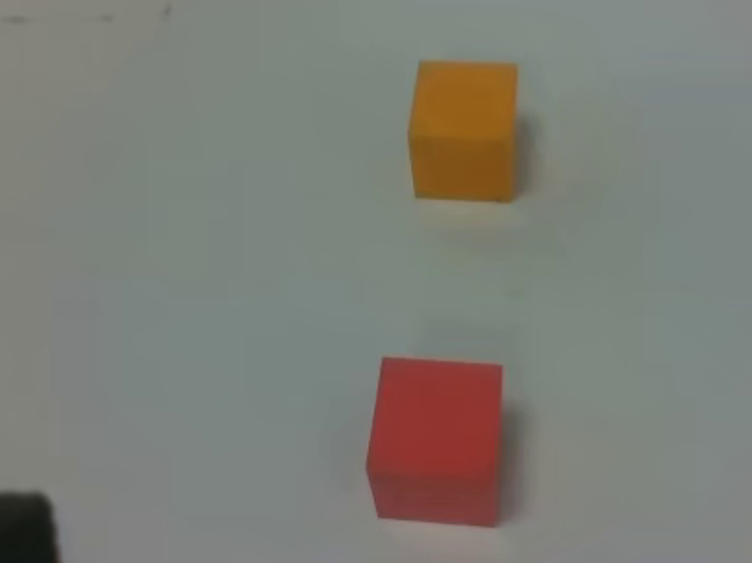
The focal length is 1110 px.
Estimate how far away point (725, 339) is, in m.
0.42
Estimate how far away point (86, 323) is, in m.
0.44
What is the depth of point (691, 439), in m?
0.39
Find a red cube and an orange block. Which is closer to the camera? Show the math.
Red cube: pixel (432, 465), depth ~ 34.7 cm
Orange block: pixel (465, 100), depth ~ 43.9 cm
Compare the depths: 34.7 < 43.9
Answer: red cube
